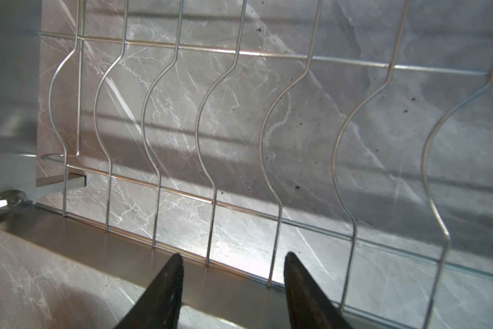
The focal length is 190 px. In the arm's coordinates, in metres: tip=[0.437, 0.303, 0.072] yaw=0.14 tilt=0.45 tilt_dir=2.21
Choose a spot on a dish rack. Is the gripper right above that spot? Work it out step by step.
Dish rack: at (9, 191)
Where the gripper would land: (252, 217)
Offset right in the picture ≈ -0.164 m
Offset up in the picture ≈ 0.023 m
Picture right, in the arm's axes = (cos(yaw), sin(yaw)) = (cos(0.14), sin(0.14)) = (0.990, 0.140)
Picture up, in the arm's axes = (-sin(yaw), cos(yaw)) = (-0.140, 0.990)
Move = offset right × picture right + offset up × picture up = -0.164 × (0.990, 0.140) + 0.023 × (-0.140, 0.990) = (-0.166, 0.000) m
Goal = tip + move = (0.437, 0.303) + (-0.166, 0.000) = (0.271, 0.303) m
Distance to move = √((-0.166)² + 0.000²) = 0.166 m
Lined up (within 0.02 m)? 0.166 ≥ 0.02, so no
